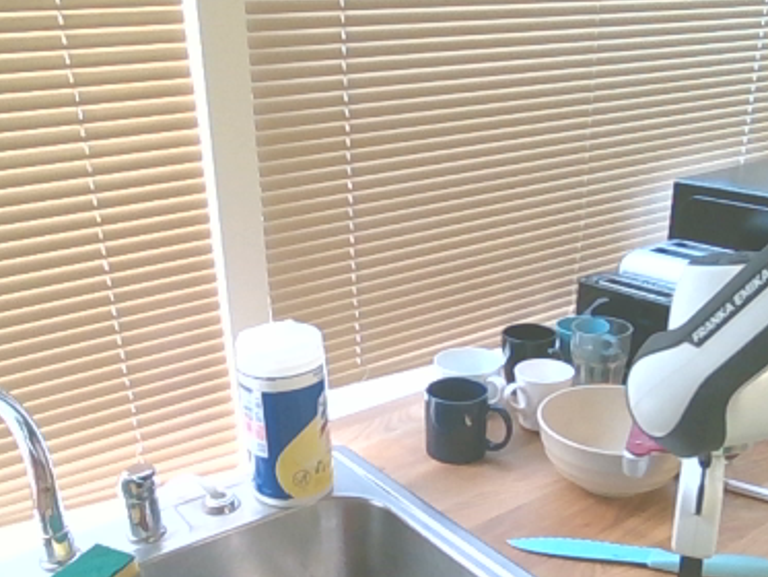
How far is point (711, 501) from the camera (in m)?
0.701
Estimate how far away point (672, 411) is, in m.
0.607
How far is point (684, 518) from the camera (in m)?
0.713
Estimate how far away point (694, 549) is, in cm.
71.8
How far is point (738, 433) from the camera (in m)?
0.611
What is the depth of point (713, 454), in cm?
73.6
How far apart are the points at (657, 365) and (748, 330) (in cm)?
8.7
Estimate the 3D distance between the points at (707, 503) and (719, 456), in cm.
5.9
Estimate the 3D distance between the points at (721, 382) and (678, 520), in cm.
19.7
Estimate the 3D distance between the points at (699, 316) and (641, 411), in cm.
9.1
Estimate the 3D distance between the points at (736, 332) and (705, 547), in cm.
25.1
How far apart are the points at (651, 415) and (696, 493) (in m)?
0.120
